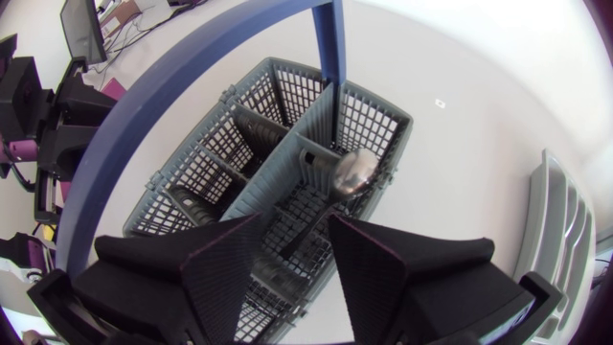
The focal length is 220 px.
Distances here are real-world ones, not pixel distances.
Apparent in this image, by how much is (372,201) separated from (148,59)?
66.4 cm

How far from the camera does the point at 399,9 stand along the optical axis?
0.416 meters

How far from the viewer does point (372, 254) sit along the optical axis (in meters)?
0.076

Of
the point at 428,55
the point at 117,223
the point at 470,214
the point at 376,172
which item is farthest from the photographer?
the point at 428,55

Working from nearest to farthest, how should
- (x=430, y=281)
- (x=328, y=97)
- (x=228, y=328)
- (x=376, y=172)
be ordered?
(x=430, y=281)
(x=228, y=328)
(x=376, y=172)
(x=328, y=97)

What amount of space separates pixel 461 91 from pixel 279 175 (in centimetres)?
36.6

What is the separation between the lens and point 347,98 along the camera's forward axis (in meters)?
0.185

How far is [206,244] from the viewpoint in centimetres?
6.1

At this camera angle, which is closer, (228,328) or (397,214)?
(228,328)

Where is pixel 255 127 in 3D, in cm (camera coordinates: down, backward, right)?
(-3.0, -19.3, -3.8)

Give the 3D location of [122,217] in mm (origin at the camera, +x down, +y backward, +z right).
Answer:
(94, -270, -296)

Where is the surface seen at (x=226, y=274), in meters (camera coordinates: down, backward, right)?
(0.045, -0.076, -0.028)

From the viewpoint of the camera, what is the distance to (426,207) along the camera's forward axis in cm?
23.1

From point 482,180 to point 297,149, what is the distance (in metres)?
0.275

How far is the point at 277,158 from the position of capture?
162 mm

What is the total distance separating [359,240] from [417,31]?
51.9 centimetres

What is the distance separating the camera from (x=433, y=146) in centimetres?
26.4

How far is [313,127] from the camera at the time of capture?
0.611ft

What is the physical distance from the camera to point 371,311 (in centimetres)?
7.2

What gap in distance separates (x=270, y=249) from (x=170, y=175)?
0.127 m

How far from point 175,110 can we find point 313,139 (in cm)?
29.3

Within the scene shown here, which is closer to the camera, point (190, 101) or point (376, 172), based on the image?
point (376, 172)
